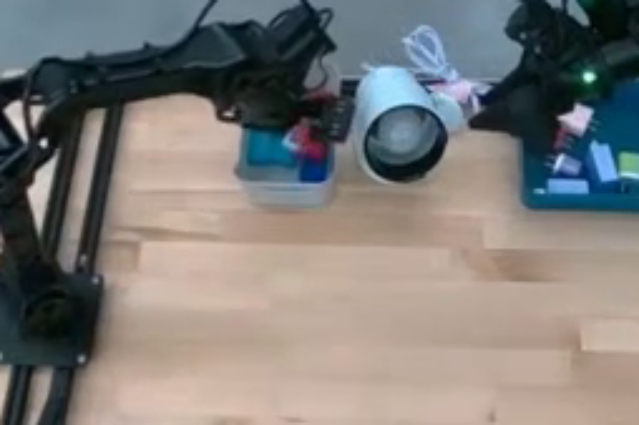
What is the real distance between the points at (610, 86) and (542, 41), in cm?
8.3
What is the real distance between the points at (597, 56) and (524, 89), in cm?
7.4
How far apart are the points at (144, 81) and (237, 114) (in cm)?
25.3
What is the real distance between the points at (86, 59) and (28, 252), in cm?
24.2
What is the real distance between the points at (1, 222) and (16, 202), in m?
0.029
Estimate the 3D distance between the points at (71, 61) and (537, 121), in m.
0.429
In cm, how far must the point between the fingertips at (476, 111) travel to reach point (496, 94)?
3.0
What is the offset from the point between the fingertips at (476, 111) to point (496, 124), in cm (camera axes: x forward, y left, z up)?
-4.2, -1.6, -1.8
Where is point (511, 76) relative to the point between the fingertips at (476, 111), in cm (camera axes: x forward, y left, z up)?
-0.9, -3.6, 3.6
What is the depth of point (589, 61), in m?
0.742
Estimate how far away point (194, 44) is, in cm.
82.0
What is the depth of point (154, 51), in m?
0.793
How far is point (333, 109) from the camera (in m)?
0.983
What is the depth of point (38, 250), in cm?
87.0
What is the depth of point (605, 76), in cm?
74.3
